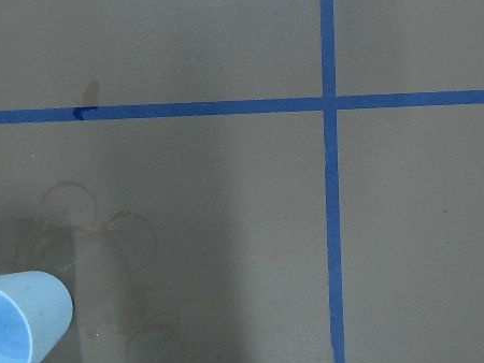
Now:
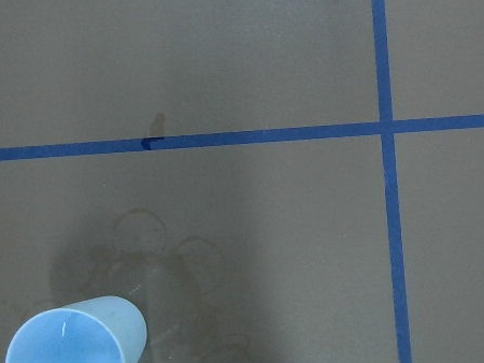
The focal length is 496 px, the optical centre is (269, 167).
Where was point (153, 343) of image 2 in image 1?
[80, 320]
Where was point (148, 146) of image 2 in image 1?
[81, 116]
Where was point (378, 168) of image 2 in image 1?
[318, 146]
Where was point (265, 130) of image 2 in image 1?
[202, 103]
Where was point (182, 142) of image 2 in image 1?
[115, 112]
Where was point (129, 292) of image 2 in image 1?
[55, 268]
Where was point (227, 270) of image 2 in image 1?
[158, 247]
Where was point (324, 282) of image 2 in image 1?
[258, 263]
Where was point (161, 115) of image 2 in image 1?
[94, 83]
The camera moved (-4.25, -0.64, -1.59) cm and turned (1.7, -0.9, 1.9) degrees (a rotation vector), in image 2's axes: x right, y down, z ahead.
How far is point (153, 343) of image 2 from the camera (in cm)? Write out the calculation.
In image 1: (80, 320)
Lens distortion: small
With the camera's turn undone = (80, 320) rotated by (-1.7, 0.9, -1.9) degrees = (92, 341)
Parallax in x = 92 - 153 = -61 px
Pixels from centre = 92 - 269 = -177 px
Depth = (focal length × move right - pixels from centre × move ahead) / parallax = (496 × (-4.25) - (-177) × (-1.59)) / (-61) = (-2108 - 281.43) / (-61) = -2389.43 / (-61) = 39.2 cm
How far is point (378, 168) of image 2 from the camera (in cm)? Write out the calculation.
In image 1: (318, 146)
Lens distortion: small
With the camera's turn undone = (318, 146) rotated by (-1.7, 0.9, -1.9) degrees = (325, 159)
Parallax in x = 325 - 378 = -53 px
Pixels from centre = 325 - 269 = 56 px
Depth = (focal length × move right - pixels from centre × move ahead) / parallax = (496 × (-4.25) - 56 × (-1.59)) / (-53) = (-2108 - (-89.04)) / (-53) = -2018.96 / (-53) = 38.1 cm
